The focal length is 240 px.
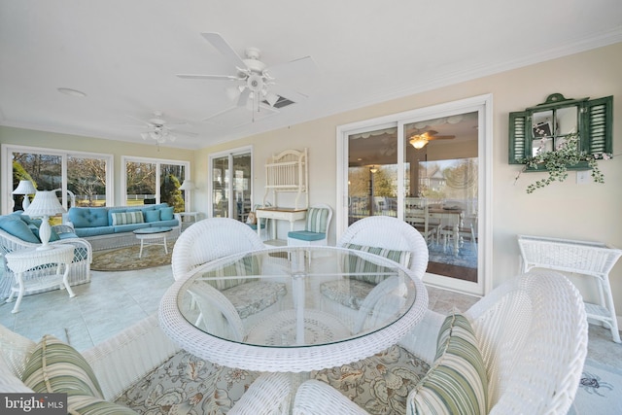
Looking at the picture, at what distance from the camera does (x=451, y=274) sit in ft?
9.40

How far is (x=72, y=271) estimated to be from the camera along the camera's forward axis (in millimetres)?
2984

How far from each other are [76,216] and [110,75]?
3418 mm

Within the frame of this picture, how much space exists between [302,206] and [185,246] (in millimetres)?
2946

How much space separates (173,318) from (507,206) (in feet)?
9.82

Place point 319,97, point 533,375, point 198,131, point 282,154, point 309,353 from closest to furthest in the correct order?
point 533,375 < point 309,353 < point 319,97 < point 282,154 < point 198,131

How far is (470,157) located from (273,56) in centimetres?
241

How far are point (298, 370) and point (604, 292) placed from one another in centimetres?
285

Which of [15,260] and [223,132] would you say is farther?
[223,132]

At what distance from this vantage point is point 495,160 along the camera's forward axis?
2508mm

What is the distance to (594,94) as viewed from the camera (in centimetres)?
208

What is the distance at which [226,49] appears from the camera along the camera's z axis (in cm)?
187

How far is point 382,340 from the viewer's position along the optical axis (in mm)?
774

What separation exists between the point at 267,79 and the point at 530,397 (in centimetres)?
254

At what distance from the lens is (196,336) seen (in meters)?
0.77

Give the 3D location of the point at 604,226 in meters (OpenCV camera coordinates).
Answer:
(2.51, 0.17, 2.06)

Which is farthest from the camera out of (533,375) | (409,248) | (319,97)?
(319,97)

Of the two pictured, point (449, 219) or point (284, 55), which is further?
point (449, 219)

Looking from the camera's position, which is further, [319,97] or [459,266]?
[319,97]

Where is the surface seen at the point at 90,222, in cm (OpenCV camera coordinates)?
(-446, 30, 490)

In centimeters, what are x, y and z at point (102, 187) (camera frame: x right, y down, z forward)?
(-488, -48, 566)

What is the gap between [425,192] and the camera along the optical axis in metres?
3.09

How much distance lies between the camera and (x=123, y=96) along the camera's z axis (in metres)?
3.42
